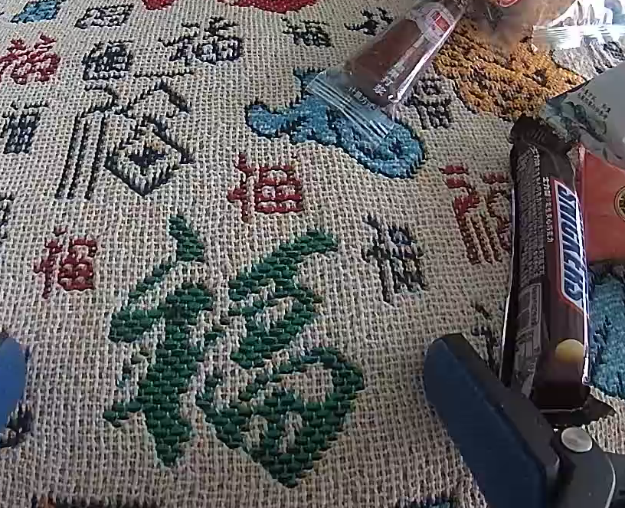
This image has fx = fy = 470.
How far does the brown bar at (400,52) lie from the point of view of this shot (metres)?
About 0.164 metres.
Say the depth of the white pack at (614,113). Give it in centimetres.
About 15.7 centimetres.
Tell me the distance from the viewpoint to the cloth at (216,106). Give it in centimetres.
About 15.5 centimetres.
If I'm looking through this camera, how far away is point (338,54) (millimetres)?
About 178 millimetres.
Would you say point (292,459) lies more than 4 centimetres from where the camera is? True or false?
True.
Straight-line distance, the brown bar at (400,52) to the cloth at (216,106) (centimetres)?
About 7.2 centimetres.
